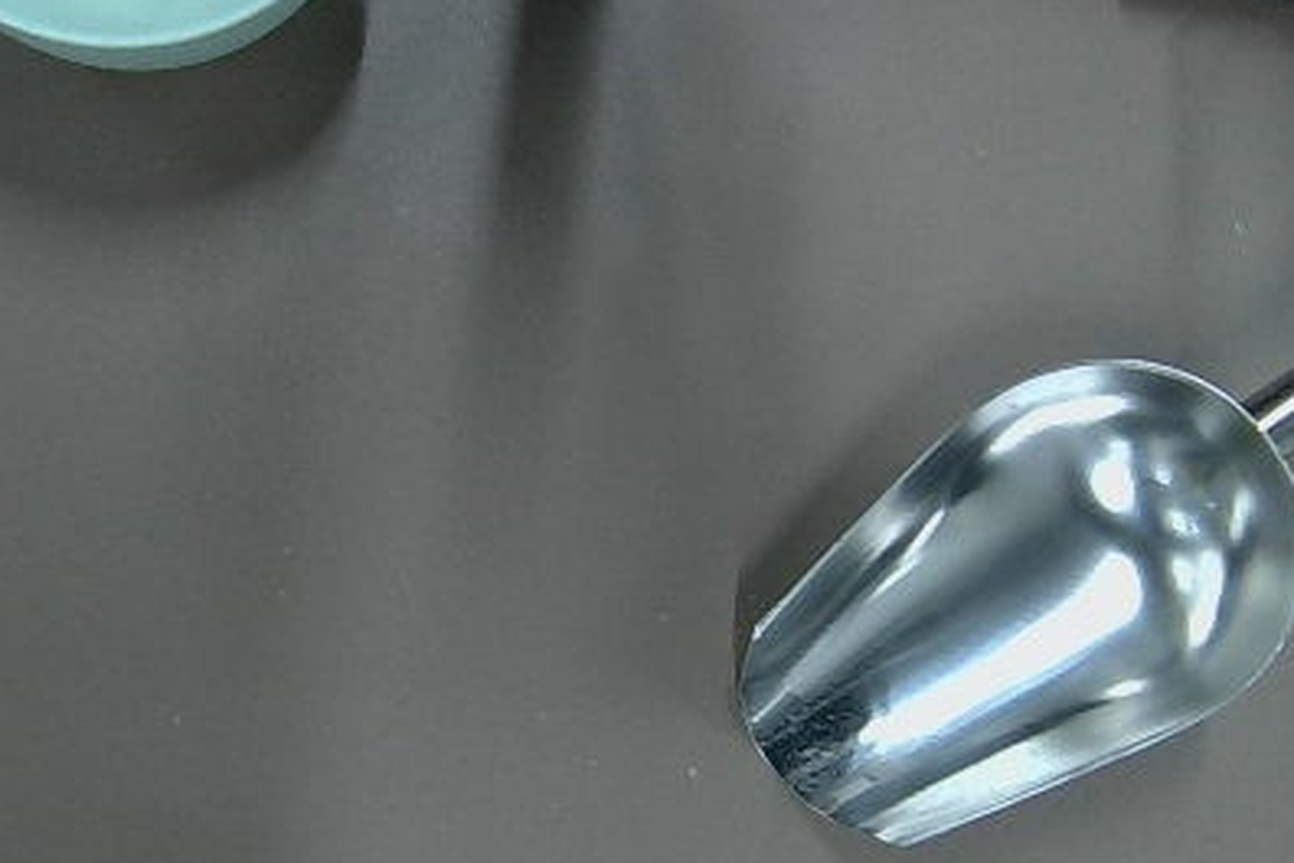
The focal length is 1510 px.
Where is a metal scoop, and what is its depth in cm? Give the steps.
Location: (1079, 573)
Opposite edges: (1081, 364), (1227, 700)
Apparent size = sqrt((1227 - 1081)^2 + (700 - 364)^2) = 366 px
True size ≈ 9.3 cm
Depth = focal length * true size / apparent size = 1510 * 9.3 / 366 = 38.4 cm
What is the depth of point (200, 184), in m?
0.427
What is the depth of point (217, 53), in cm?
39.9
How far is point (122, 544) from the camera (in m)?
0.413
